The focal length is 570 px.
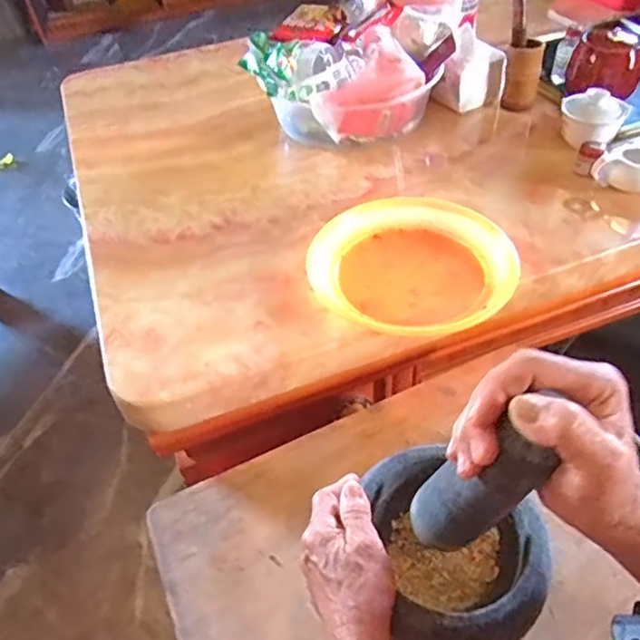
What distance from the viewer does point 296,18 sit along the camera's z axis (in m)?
0.821

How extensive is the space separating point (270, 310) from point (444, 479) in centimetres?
33.0

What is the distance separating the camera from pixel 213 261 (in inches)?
27.71

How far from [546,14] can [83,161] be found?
108.7 centimetres

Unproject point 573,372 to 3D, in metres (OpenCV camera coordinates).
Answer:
(0.128, 0.026, 0.290)

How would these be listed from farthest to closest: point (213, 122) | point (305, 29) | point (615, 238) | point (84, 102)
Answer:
point (84, 102), point (213, 122), point (305, 29), point (615, 238)

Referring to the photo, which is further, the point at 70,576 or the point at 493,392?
the point at 70,576

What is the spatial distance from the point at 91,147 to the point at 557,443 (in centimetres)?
86.4

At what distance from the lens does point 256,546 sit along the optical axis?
0.506 metres

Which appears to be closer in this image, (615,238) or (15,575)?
(615,238)

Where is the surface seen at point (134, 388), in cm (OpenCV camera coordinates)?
(-18.3, 6.8, 56.7)

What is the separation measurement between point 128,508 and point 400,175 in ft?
2.439

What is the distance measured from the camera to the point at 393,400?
60.5 cm

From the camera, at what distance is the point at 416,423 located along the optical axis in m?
0.581

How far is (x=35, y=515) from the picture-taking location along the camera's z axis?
1030 millimetres

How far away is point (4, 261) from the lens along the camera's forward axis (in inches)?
63.06

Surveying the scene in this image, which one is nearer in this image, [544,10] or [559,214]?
[559,214]

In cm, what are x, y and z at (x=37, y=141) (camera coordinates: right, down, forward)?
(-102.2, -64.5, 207.8)

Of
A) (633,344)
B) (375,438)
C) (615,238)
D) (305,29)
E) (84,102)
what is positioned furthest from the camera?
(633,344)

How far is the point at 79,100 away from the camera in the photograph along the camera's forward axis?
3.427 feet

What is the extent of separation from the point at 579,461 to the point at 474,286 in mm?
399

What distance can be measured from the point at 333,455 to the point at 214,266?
0.281m

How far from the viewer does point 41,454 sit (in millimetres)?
1118
